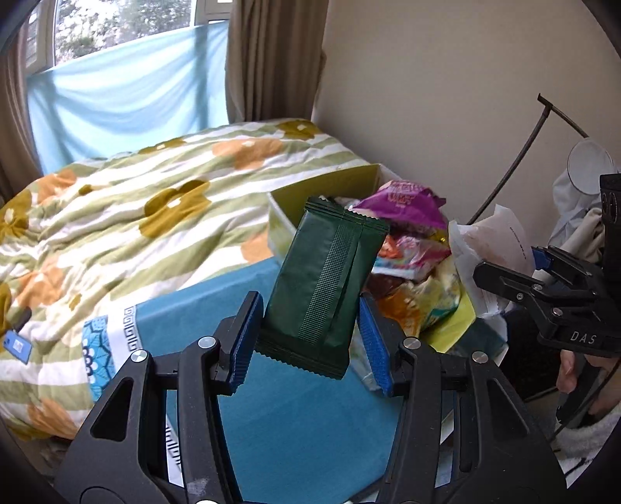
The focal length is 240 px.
Give the depth of the point at x=207, y=131 relative to the camera.
A: 104.6cm
B: 163.3cm
C: 67.1cm
A
Compare the point at x=335, y=178 with the point at x=218, y=384: which one is closer to the camera?
A: the point at x=218, y=384
B: the point at x=335, y=178
A
Calculate the distance from the point at x=335, y=178 to the point at x=218, y=384.
A: 17.6cm
B: 37.6cm
B
Which is the far one, the point at x=392, y=246 or the point at x=459, y=99?
A: the point at x=392, y=246
B: the point at x=459, y=99
B
Say which is nearer to the lens: the point at x=364, y=131 or the point at x=175, y=183.
A: the point at x=364, y=131
B: the point at x=175, y=183
B
